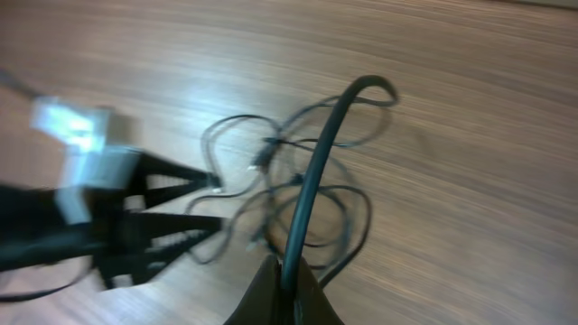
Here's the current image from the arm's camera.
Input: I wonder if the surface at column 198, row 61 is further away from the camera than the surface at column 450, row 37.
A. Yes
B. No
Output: A. Yes
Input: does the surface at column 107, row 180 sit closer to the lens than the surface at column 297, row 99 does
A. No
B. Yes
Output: B. Yes
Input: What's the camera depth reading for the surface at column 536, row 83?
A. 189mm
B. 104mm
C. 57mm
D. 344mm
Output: D. 344mm
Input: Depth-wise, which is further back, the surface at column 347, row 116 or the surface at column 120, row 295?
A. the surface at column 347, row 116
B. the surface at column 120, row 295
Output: B. the surface at column 120, row 295
